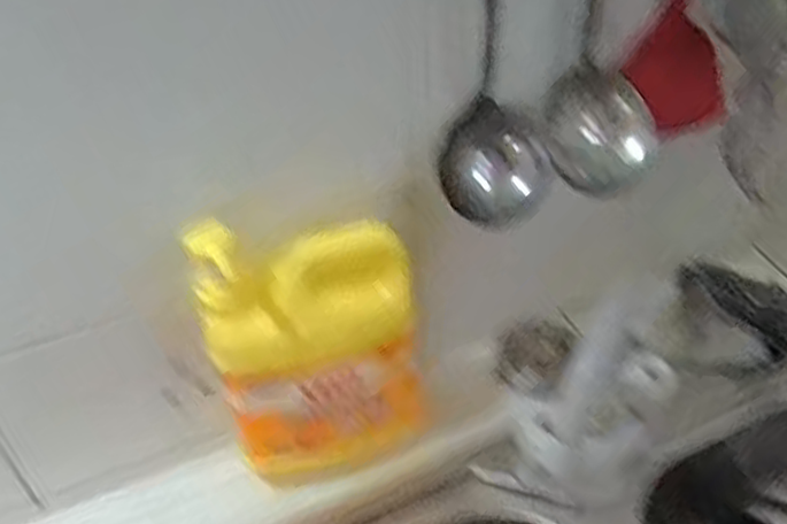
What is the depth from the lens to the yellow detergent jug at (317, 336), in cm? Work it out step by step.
Edge pixels: (307, 232), (305, 481)
Real size across the line of sight ≈ 18.5 cm
Size in the image = √((307 - 305)² + (481 - 232)²) = 249 px
Focal length ≈ 820 px
Depth = focal length · real size / size in the image = 820 · 18.5 / 249 = 60.9 cm
